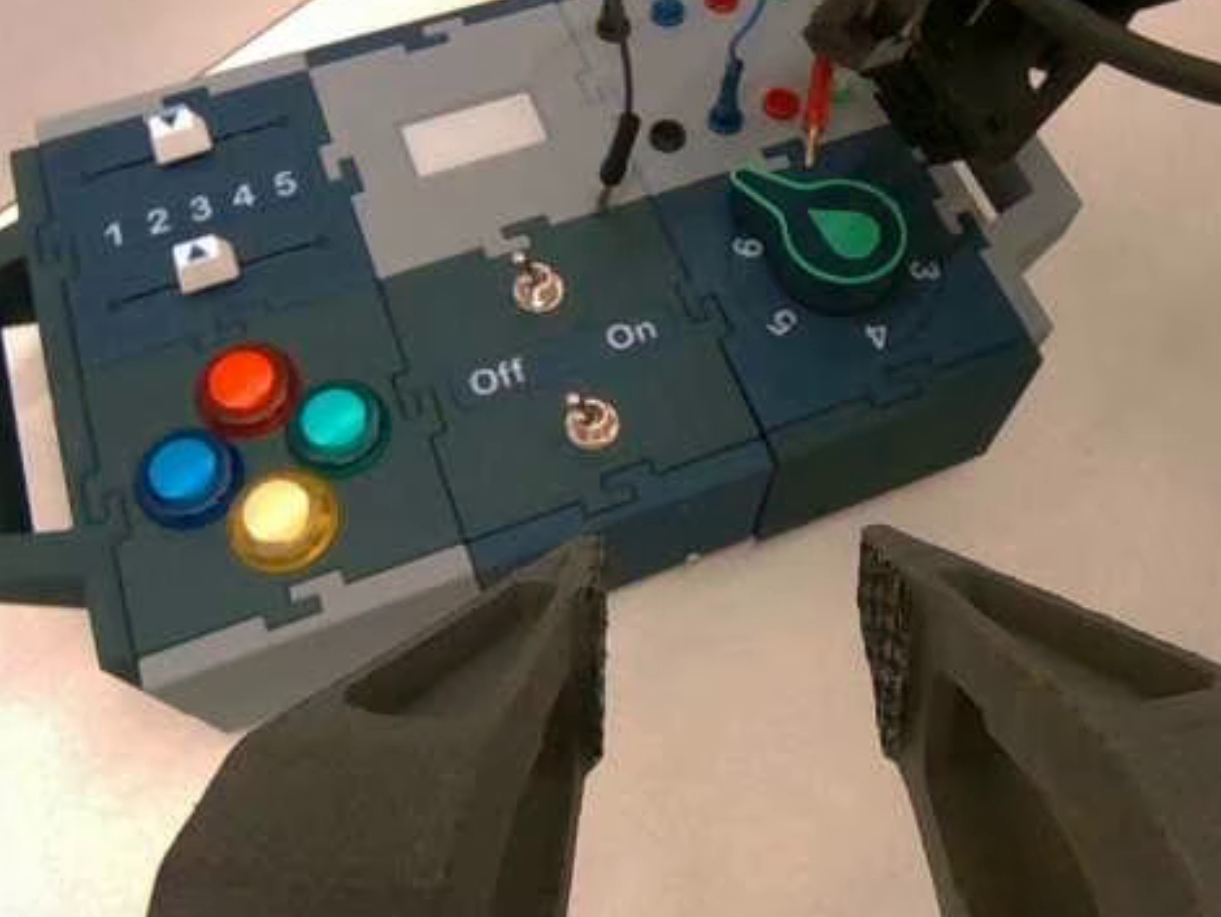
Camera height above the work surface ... 41.9 centimeters
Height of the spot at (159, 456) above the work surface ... 9.6 centimeters
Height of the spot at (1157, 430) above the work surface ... 0.0 centimeters
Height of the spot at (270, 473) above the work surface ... 8.7 centimeters
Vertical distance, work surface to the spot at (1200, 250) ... 0.0 centimeters
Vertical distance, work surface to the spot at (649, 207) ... 8.7 centimeters
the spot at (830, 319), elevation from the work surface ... 8.8 centimeters
